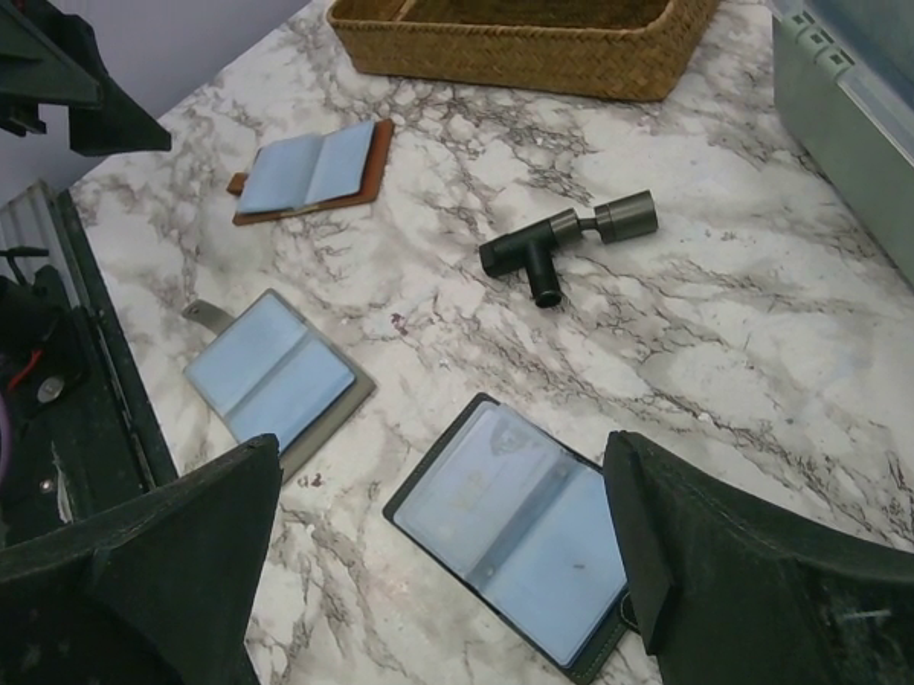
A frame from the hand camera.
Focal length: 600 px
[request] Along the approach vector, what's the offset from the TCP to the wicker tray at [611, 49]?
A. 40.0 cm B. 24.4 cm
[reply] A. 40.0 cm
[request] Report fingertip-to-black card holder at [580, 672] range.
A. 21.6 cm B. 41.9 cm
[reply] A. 21.6 cm
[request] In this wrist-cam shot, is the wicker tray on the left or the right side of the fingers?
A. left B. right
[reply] B. right
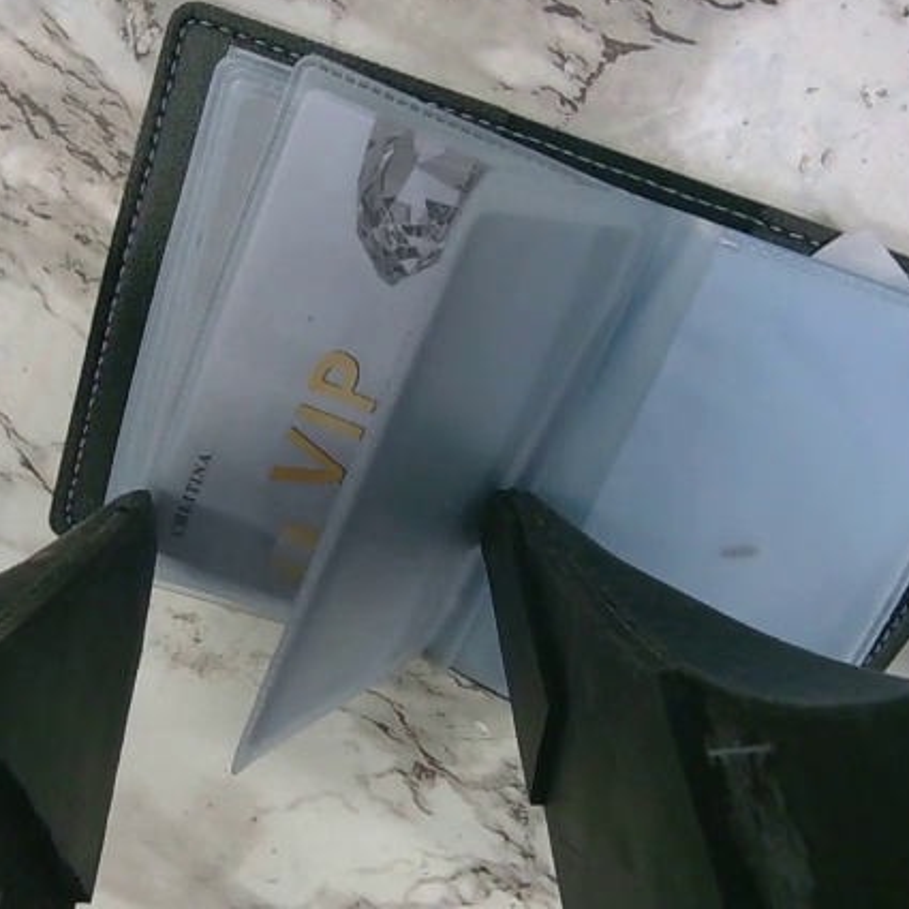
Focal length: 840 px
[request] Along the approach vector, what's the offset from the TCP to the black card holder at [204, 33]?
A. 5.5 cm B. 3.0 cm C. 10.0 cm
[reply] A. 5.5 cm
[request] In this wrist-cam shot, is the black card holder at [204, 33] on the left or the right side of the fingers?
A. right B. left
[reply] B. left
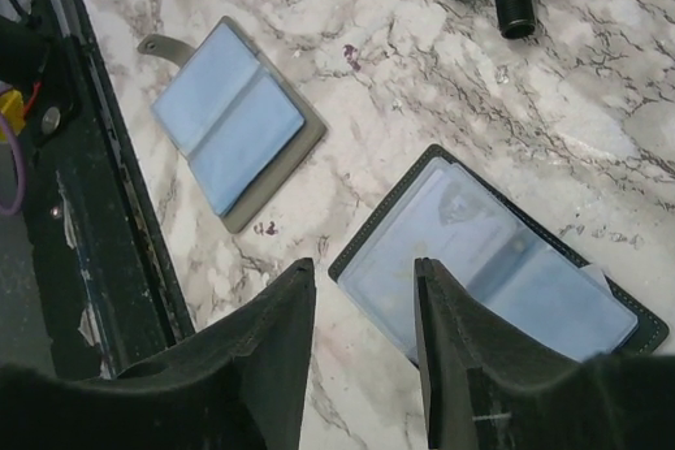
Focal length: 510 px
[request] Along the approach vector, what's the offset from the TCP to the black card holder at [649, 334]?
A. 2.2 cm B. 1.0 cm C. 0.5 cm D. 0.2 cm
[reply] A. 2.2 cm
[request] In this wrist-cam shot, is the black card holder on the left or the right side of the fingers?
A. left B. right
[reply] B. right
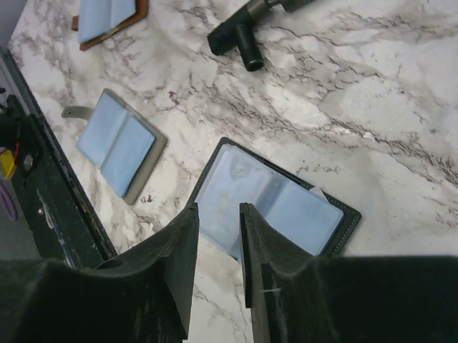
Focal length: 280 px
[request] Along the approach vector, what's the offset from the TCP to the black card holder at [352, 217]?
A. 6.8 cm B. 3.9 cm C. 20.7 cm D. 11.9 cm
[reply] B. 3.9 cm
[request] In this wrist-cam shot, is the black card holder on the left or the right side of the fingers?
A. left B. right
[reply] B. right
